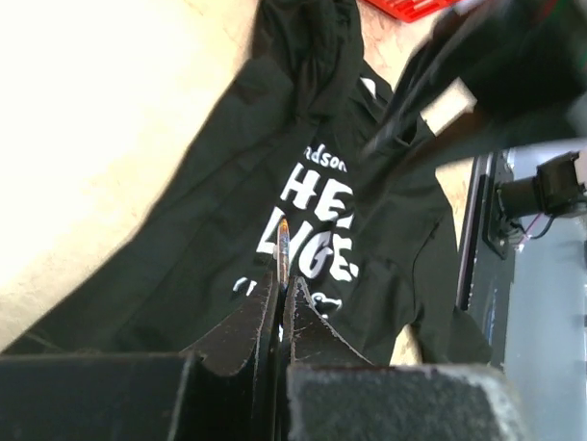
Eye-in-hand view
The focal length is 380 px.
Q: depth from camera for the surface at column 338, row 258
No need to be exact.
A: About 32 cm.
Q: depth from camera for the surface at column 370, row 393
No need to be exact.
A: About 3 cm.
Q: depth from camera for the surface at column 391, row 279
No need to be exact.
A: About 39 cm.
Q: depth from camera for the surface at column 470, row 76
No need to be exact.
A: About 19 cm.
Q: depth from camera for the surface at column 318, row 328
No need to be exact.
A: About 9 cm.
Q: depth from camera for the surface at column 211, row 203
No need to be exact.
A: About 27 cm.
